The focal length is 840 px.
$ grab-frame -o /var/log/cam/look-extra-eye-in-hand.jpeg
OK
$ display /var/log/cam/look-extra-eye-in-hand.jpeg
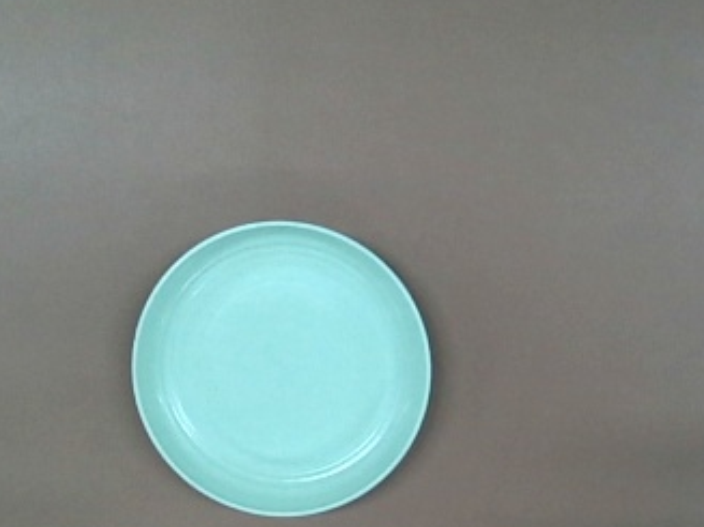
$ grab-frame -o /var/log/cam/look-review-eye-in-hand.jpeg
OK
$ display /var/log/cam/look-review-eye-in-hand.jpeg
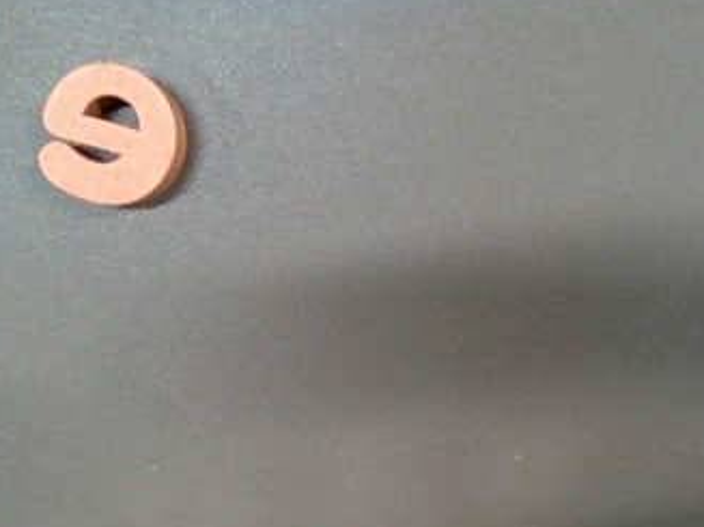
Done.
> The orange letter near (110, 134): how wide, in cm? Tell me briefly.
About 2.7 cm across.
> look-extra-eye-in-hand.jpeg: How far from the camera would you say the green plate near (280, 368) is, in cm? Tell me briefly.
57.3 cm.
